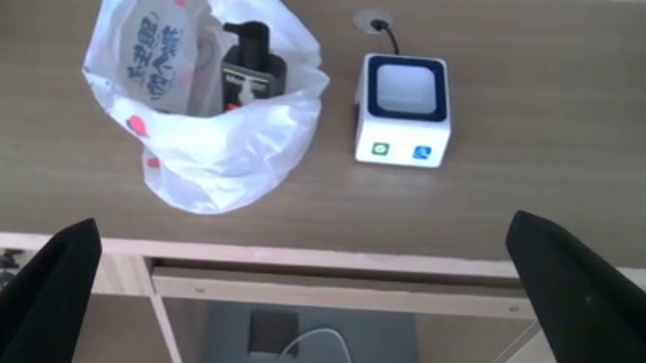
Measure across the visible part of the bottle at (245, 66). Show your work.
True size ≈ 6.3 cm
Opposite edges: (223, 66), (285, 66)
Apparent size = 285 - 223 = 62 px
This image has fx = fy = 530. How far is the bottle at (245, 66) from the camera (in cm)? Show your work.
Depth = focal length · true size / apparent size = 530 · 6.3 / 62 = 53.9 cm
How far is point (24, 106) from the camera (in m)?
0.644
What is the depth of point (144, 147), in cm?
57.4
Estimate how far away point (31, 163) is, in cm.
59.1
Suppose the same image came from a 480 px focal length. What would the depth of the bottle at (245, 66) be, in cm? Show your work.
Depth = focal length · true size / apparent size = 480 · 6.3 / 62 = 48.8 cm
